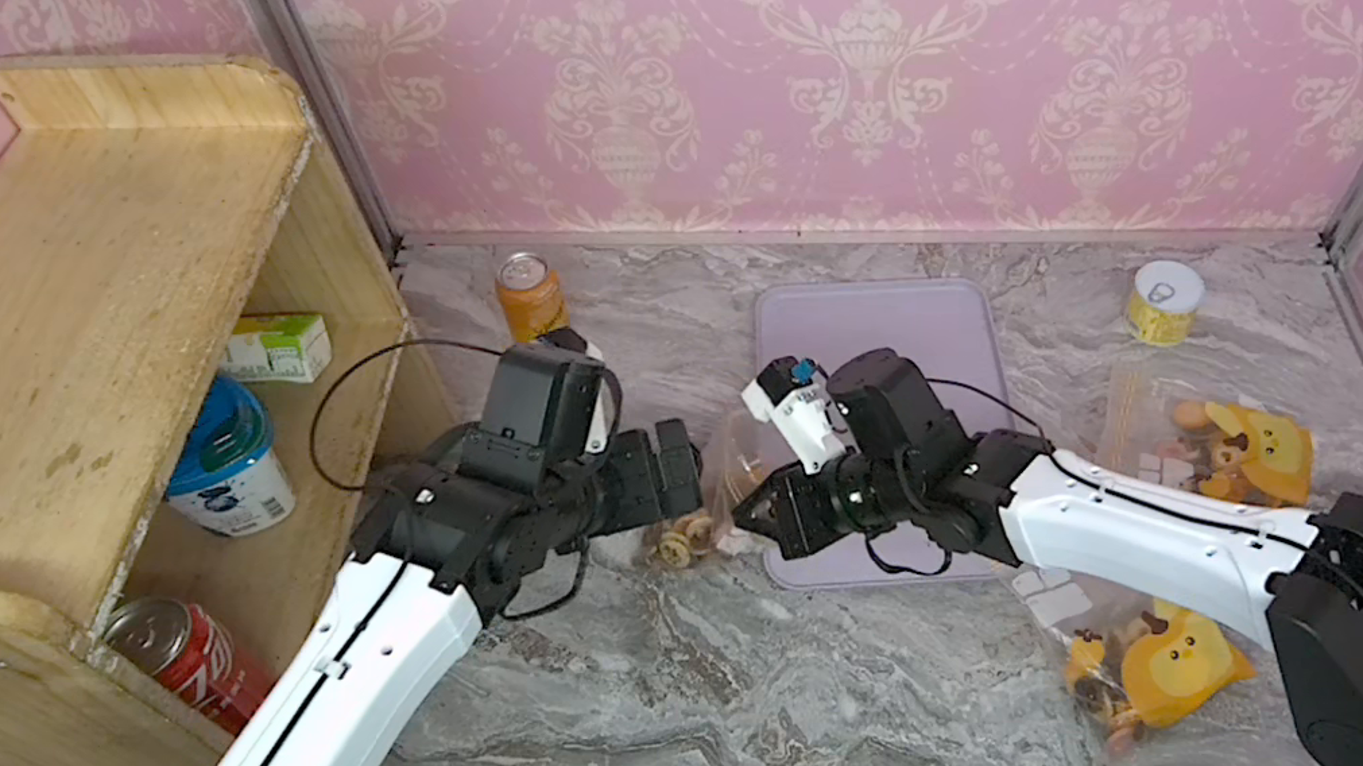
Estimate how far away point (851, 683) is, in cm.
88.9
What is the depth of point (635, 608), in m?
0.934
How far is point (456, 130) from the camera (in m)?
1.145
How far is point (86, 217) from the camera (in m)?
0.652
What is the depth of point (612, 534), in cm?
68.8
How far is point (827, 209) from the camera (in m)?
1.241
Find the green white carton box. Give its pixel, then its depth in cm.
(262, 345), 79.3 cm
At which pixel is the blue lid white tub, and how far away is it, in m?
(227, 482), 0.683 m
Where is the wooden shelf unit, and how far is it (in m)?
(155, 351), 0.582 m
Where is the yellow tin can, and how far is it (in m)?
(1164, 300), 1.094 m
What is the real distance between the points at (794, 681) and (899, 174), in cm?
58.9
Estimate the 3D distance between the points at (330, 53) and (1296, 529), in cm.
102.0
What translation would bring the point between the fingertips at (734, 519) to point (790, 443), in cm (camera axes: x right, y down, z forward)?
4.8, -7.1, -6.4
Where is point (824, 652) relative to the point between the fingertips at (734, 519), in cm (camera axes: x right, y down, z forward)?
7.6, 13.4, 7.5
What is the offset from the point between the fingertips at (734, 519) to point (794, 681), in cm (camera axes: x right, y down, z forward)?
5.0, 15.5, 5.9
